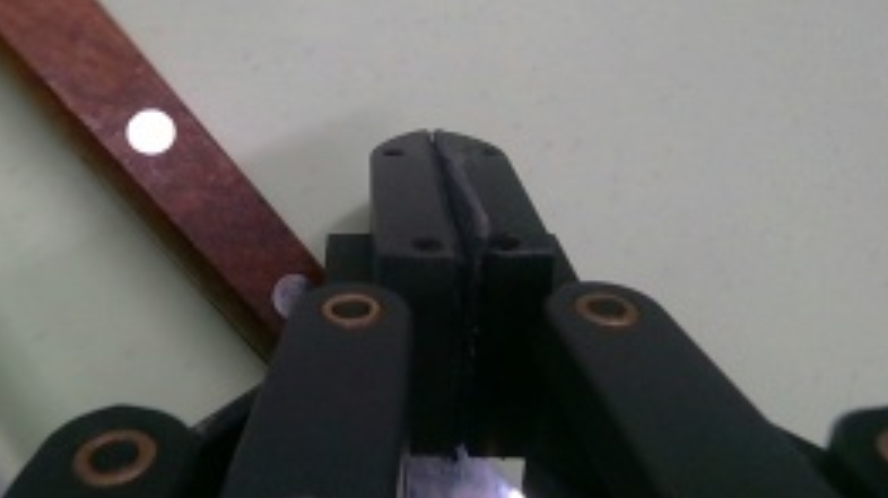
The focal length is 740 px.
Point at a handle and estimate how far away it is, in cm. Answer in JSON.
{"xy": [59, 35], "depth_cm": 9.6}
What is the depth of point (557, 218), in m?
0.124
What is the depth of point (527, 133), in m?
0.128
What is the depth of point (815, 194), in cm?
14.7
